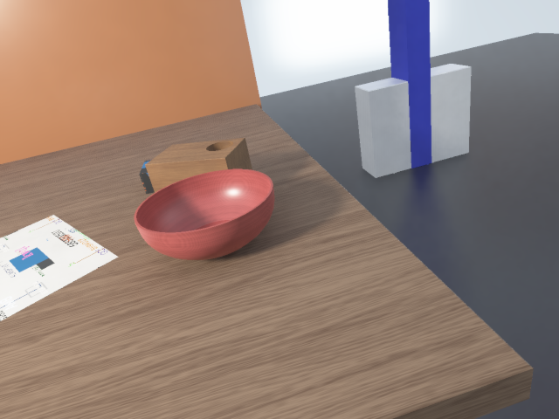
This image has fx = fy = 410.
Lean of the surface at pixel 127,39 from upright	0°
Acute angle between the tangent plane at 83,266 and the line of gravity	90°
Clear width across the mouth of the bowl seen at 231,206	13.4 cm
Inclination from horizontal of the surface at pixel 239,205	41°
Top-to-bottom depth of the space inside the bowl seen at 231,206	4.8 cm
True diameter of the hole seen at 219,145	3.5 cm
